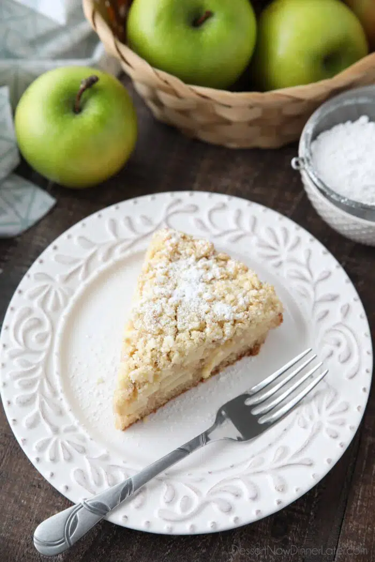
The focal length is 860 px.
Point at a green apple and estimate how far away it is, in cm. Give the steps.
Pixel: (76, 126)
Endpoints: (21, 99), (130, 152)
Span in pixels = √((130 − 21)² + (152 − 99)²) = 121 px
Real span ≈ 7.1 cm
Depth = focal length × real span ÷ span in pixels = 860 × 7.1 ÷ 121 = 50.5 cm
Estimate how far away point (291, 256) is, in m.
0.494
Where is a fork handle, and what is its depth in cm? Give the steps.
Pixel: (103, 503)
Endpoints: (35, 547), (207, 434)
Span in pixels = √((207 − 35)² + (547 − 434)²) = 206 px
Real span ≈ 9.7 cm
Depth = focal length × real span ÷ span in pixels = 860 × 9.7 ÷ 206 = 40.5 cm
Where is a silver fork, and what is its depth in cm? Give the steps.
Pixel: (225, 427)
Endpoints: (36, 546), (321, 364)
Span in pixels = √((321 − 36)² + (546 − 364)²) = 338 px
Real span ≈ 17.3 cm
Depth = focal length × real span ÷ span in pixels = 860 × 17.3 ÷ 338 = 44.0 cm
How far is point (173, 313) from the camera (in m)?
0.447
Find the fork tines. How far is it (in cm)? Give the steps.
Pixel: (281, 389)
Endpoints: (253, 415), (316, 356)
Span in pixels = √((316 − 253)² + (415 − 356)²) = 86 px
Real span ≈ 4.5 cm
Depth = focal length × real span ÷ span in pixels = 860 × 4.5 ÷ 86 = 45.0 cm
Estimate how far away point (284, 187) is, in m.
0.539
